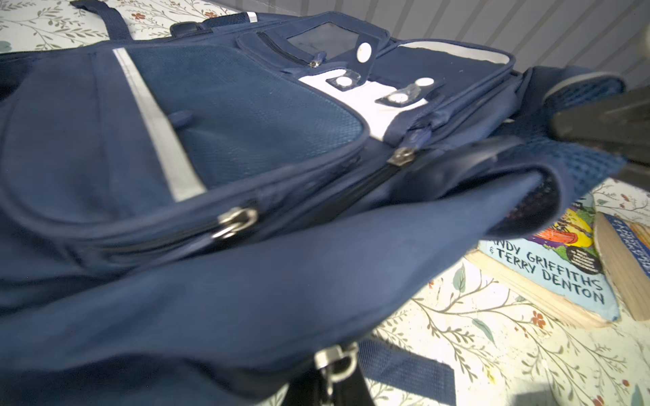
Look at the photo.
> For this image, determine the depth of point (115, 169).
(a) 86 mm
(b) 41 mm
a
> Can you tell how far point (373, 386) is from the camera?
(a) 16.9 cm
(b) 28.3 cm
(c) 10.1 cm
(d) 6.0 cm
a
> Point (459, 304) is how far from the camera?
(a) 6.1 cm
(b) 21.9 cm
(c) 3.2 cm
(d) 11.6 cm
b
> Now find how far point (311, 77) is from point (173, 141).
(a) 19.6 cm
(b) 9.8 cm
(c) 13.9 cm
c
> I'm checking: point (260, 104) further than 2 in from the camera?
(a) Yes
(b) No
a
